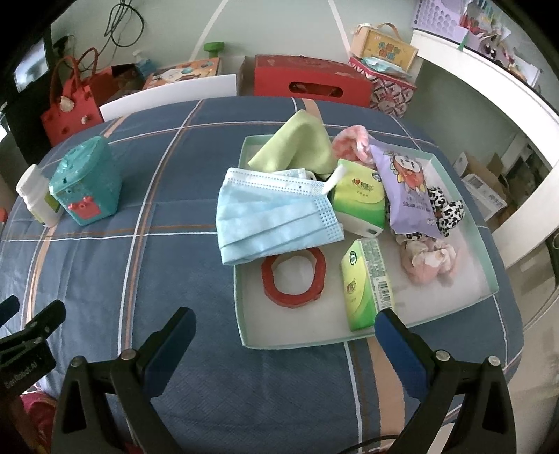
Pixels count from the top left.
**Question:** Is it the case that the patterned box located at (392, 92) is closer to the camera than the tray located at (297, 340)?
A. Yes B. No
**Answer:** B

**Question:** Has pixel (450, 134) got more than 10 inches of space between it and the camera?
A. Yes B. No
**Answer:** A

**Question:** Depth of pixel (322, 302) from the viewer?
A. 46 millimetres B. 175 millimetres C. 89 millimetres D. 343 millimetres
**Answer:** B

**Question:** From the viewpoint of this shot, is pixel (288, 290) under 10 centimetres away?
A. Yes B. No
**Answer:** B

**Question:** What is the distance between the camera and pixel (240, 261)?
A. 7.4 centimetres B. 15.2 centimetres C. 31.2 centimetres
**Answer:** B

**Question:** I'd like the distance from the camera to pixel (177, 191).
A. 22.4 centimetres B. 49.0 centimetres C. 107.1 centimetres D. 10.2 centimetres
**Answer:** A

